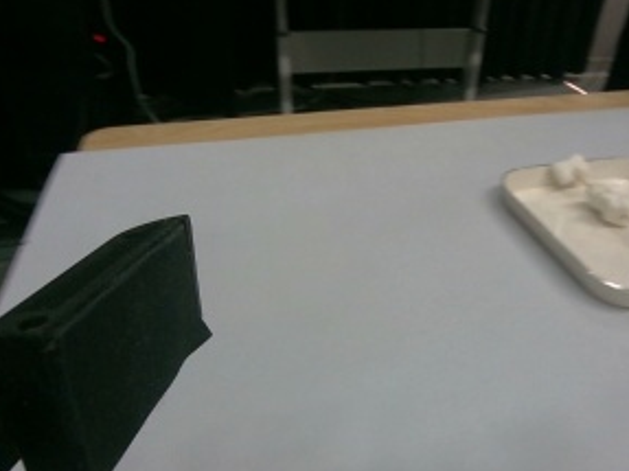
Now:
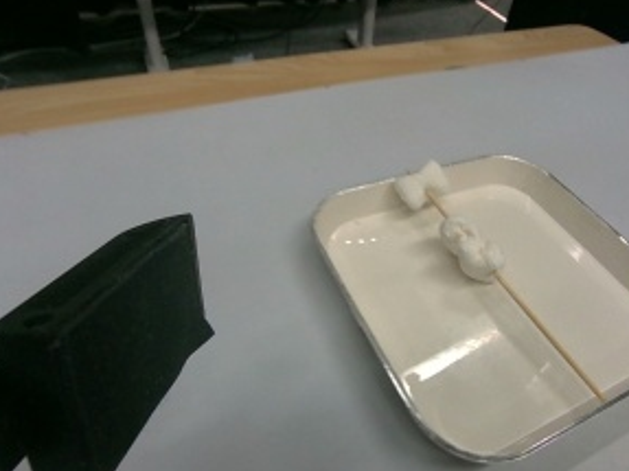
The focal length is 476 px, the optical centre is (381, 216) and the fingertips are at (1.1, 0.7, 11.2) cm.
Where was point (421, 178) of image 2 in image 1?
[570, 163]
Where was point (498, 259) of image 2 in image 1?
out of view
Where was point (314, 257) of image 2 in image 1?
[500, 207]
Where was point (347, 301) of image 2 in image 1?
[532, 227]
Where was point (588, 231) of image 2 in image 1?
out of view
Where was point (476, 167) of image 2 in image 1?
[605, 165]
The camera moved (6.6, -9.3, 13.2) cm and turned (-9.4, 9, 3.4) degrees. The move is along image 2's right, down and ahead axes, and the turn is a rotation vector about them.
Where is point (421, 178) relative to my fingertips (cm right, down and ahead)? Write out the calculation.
In image 1: (570, 163)
Lens distortion: small
Corrected for the turn = (570, 163) rotated by (9.4, -9, -3.4) degrees = (487, 77)
Parallax in y = 77 - 178 = -101 px
Pixels from centre = 77 - 216 = -139 px
Depth = (focal length * move down - pixels from centre * move ahead) / parallax = (476 * (-9.3) - (-139) * 13.2) / (-101) = (-4426.8 - (-1834.8)) / (-101) = -2592 / (-101) = 25.7 cm
Right of the camera = (x - centre x) * depth / focal length = (421 - 381) * 25.7 / 476 = 2.2 cm
Down from the camera = (y - centre y) * depth / focal length = (178 - 216) * 25.7 / 476 = -2.1 cm
From the fingertips = (right, down, depth) - fingertips = (2.2, -2.1, 25.7) - (1.1, 0.7, 11.2) = (1.1, -2.8, 14.5) cm
Is that point where the fingertips would close? no
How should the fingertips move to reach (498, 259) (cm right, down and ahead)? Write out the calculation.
In image 1: out of view, so can't triangulate
Depth by eye: about 23.3 cm
Right of the camera = (x - centre x) * depth / focal length = (498 - 381) * 23.3 / 476 = 5.7 cm
Down from the camera = (y - centre y) * depth / focal length = (259 - 216) * 23.3 / 476 = 2.1 cm
From the fingertips = (right, down, depth) - fingertips = (5.7, 2.1, 23.3) - (1.1, 0.7, 11.2) = (4.6, 1.4, 12.1) cm
Is that point where the fingertips would close? no
